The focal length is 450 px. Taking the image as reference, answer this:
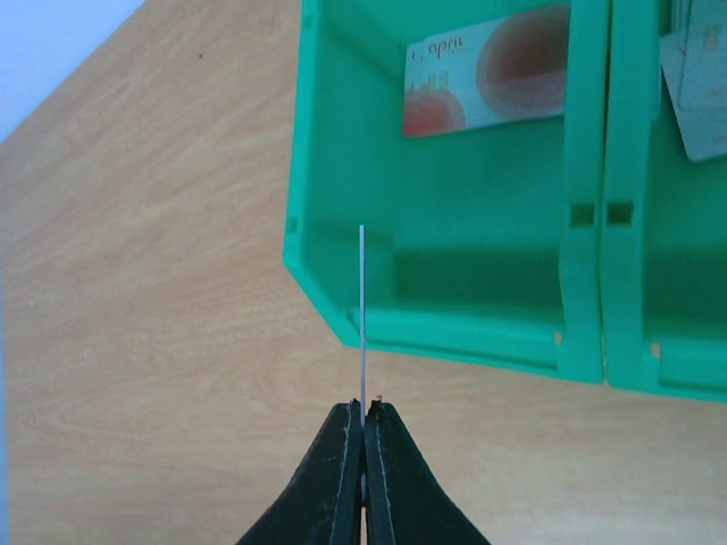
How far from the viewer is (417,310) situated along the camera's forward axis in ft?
0.640

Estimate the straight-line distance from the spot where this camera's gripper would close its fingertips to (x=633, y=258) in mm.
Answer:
87

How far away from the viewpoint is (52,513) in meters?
0.443

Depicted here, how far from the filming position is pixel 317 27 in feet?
0.630

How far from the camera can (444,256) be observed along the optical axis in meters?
0.233

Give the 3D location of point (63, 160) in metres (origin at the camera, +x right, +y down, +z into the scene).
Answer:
(-0.324, -0.119, 0.482)

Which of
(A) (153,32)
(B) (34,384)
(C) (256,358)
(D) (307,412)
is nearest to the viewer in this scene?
(D) (307,412)

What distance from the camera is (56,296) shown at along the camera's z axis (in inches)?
18.50

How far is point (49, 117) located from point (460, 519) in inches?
24.39

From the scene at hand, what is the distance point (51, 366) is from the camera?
1.524 ft

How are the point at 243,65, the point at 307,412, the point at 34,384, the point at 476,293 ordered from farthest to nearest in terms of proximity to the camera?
the point at 34,384, the point at 243,65, the point at 307,412, the point at 476,293

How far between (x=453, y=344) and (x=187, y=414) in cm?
24.0

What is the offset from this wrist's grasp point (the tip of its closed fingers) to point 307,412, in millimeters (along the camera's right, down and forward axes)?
(-34, 56, 183)

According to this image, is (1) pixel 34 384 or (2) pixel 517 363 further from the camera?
(1) pixel 34 384

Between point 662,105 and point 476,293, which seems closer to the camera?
point 662,105

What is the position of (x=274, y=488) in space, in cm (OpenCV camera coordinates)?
(-5.6, 14.3, 28.9)

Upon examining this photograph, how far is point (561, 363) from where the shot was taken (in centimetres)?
16.5

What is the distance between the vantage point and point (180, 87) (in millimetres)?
374

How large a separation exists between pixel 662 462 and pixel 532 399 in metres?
0.054

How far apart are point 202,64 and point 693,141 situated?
0.339 m

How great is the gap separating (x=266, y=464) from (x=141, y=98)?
33.6cm

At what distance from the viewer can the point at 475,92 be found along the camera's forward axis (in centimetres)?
22.6

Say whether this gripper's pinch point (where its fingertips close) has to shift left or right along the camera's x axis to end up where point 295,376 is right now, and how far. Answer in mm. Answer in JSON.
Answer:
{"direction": "left", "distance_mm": 42}

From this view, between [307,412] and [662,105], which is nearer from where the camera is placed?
[662,105]

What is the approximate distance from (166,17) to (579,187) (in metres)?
0.406

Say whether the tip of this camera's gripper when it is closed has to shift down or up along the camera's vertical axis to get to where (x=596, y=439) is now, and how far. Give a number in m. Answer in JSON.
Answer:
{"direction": "down", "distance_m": 0.040}

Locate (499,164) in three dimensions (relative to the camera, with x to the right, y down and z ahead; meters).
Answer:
(0.069, -0.052, 0.220)
